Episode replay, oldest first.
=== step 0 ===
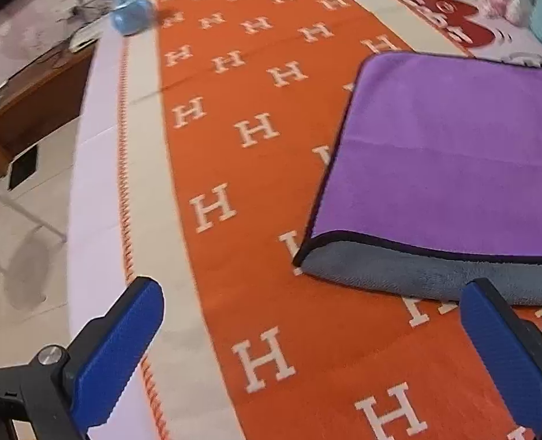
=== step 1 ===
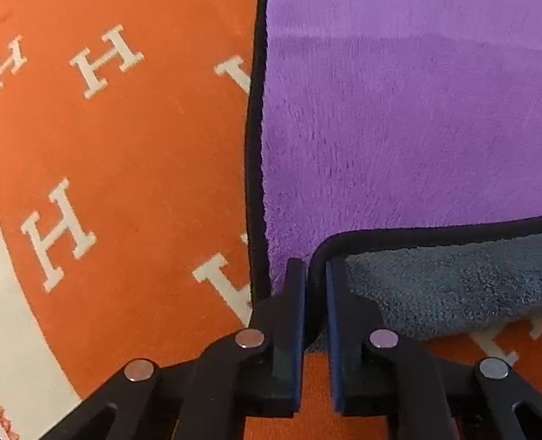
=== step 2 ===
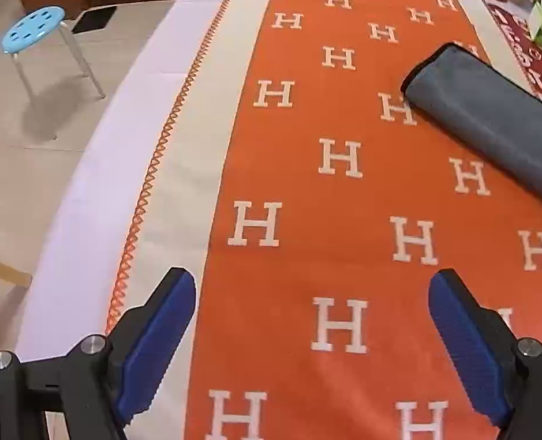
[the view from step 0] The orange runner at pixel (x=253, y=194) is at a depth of 39 centimetres.
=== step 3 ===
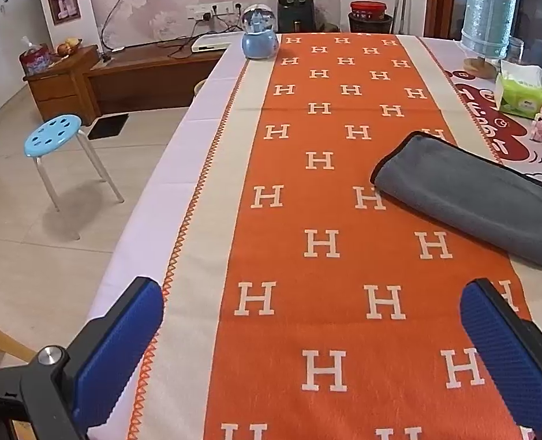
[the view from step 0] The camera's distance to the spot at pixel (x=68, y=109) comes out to 187 centimetres.
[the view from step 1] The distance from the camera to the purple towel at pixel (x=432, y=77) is 17 centimetres.
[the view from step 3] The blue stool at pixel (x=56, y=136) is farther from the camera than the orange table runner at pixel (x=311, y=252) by 87 centimetres.
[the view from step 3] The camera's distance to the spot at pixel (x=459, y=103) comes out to 68 centimetres.
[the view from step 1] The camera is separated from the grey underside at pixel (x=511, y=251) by 12 centimetres.
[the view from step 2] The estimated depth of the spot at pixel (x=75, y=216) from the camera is 34 centimetres.
